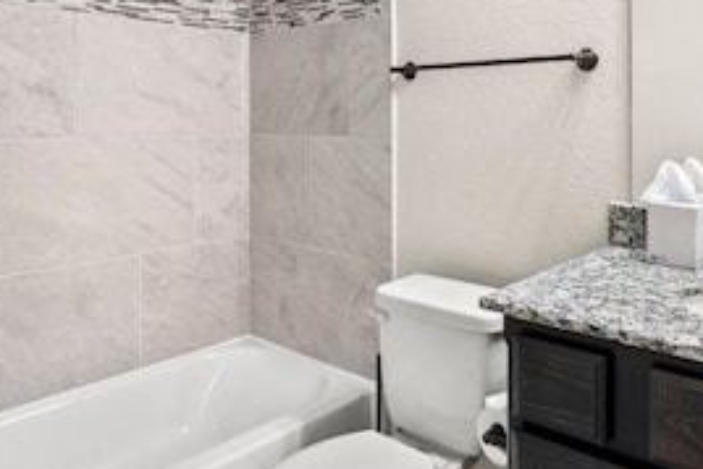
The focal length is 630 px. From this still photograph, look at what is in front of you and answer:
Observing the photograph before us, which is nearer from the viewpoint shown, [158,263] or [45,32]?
[45,32]

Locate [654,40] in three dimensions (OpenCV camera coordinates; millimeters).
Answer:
(703, -449, 1308)

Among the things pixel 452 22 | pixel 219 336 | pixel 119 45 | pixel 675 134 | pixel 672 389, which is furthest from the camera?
pixel 219 336

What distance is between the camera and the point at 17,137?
196 centimetres

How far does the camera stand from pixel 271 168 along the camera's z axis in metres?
2.41

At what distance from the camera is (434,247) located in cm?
192

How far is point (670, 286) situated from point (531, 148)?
623mm

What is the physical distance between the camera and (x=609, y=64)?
1417mm

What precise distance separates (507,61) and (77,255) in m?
1.45

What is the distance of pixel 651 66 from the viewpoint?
4.34ft

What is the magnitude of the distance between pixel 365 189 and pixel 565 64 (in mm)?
805

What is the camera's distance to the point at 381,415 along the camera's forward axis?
2095 mm

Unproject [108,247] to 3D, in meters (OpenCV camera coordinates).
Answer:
(-0.75, 0.01, 2.19)

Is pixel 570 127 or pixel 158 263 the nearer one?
pixel 570 127

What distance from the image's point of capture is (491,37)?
1.66 m

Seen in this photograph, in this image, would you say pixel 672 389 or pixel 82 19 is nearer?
pixel 672 389

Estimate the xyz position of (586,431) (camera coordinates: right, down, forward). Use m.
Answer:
(0.37, 0.29, 0.97)

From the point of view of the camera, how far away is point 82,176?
2.11 meters

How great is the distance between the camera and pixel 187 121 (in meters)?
2.31

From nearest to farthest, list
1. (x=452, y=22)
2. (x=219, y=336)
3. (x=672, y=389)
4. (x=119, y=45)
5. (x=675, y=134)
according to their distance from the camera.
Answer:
1. (x=672, y=389)
2. (x=675, y=134)
3. (x=452, y=22)
4. (x=119, y=45)
5. (x=219, y=336)

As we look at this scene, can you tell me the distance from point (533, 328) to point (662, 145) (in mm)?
626

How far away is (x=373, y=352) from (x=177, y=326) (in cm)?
72

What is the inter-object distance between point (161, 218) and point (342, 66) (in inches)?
32.1
